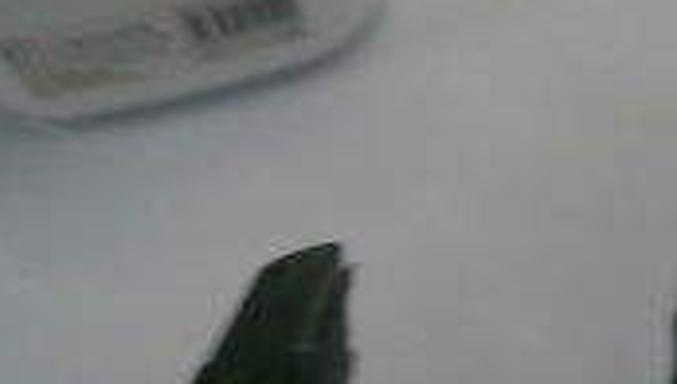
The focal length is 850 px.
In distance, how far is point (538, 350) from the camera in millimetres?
157

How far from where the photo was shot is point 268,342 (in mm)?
81

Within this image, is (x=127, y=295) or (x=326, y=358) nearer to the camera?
(x=326, y=358)

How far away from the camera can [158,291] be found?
0.617 ft

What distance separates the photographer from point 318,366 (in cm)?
8.2

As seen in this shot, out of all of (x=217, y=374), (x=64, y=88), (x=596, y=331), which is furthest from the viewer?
(x=64, y=88)

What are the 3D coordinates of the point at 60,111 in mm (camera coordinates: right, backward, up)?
(-68, -224, 19)

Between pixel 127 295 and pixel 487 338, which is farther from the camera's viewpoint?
pixel 127 295

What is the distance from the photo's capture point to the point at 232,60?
0.705 feet

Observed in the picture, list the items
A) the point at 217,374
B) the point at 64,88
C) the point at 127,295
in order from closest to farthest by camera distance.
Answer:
the point at 217,374 < the point at 127,295 < the point at 64,88

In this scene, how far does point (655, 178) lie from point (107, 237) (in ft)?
0.403

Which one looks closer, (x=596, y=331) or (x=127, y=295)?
(x=596, y=331)

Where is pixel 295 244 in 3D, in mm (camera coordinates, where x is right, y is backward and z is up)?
(-9, -187, -12)

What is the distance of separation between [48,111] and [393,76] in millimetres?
86

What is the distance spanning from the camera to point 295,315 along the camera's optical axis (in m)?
0.087

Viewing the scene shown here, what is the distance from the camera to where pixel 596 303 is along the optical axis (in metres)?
0.159

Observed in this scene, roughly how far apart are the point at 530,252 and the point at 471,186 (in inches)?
0.87

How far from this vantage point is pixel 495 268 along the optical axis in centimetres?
17.0

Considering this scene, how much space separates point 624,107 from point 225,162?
0.307ft

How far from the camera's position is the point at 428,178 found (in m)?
0.189

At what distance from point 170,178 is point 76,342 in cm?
4.5

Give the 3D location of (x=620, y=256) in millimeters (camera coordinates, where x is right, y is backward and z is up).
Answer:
(56, -164, -13)

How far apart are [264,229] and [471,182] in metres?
0.047
